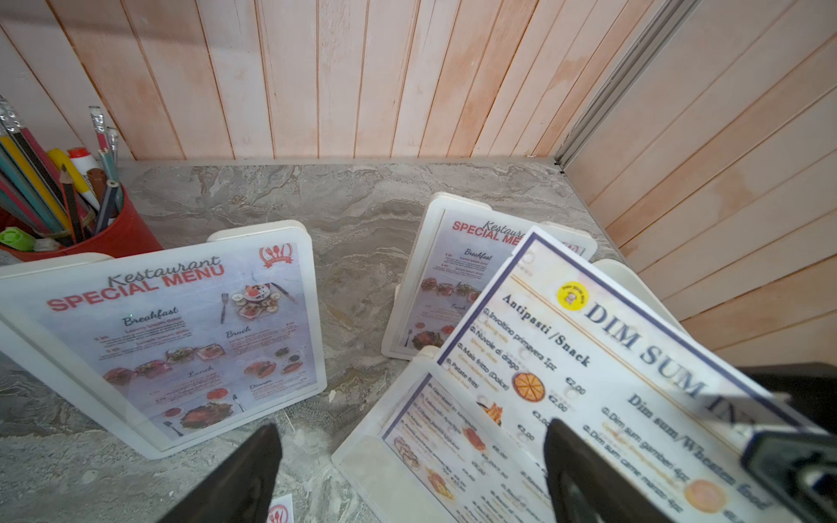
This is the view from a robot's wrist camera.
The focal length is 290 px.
- If I pad the canvas so the white menu holder near (213, 376) ends up centred, which side needs no padding, right or left?
- Right
- If the image is turned a quarter turn counterclockwise, does the Dim Sum Inn menu near (556, 347) end up higher or lower than the red pencil cup near (126, 238)?
- Higher
- On which side of the Dim Sum Inn menu near (556, 347), left or right as the camera sees it, should a brace go so it doesn't tip when the gripper pushes it sideways?
- Right
